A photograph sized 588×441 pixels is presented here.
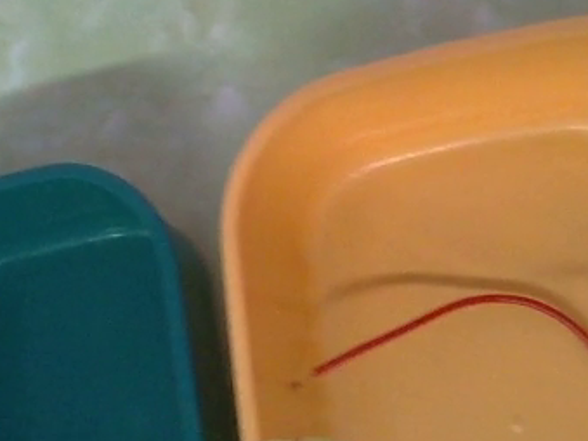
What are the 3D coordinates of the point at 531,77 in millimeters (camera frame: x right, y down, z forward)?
(76, -46, 217)

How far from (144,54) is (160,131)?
0.130 feet

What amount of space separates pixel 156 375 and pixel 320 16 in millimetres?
171

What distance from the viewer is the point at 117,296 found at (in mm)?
298

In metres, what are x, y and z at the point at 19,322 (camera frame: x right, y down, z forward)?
(-0.127, 0.047, 0.310)

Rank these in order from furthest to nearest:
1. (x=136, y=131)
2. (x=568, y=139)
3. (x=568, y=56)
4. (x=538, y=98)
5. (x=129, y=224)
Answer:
(x=136, y=131)
(x=129, y=224)
(x=568, y=139)
(x=538, y=98)
(x=568, y=56)

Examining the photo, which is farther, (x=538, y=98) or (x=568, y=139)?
(x=568, y=139)

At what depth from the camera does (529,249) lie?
0.253 metres

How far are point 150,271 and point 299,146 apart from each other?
3.94 inches

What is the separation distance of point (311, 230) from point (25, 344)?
0.478ft

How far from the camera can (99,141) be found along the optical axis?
0.320 metres

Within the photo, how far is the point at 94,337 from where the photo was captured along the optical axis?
299 millimetres

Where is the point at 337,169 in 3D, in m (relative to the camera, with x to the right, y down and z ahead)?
(0.017, -0.020, 0.263)

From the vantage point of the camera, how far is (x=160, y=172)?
0.308 m

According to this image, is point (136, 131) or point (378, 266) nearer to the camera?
point (378, 266)

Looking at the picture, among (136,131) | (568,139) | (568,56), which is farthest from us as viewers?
(136,131)

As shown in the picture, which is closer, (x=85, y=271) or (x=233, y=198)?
(x=233, y=198)

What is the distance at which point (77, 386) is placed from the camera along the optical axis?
298 mm

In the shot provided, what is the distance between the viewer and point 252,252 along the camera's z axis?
0.229 meters

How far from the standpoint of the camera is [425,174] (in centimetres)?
26.6

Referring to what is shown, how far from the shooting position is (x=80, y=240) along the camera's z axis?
0.302m

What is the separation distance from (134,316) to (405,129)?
14.1 cm

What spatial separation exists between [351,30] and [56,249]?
0.164m
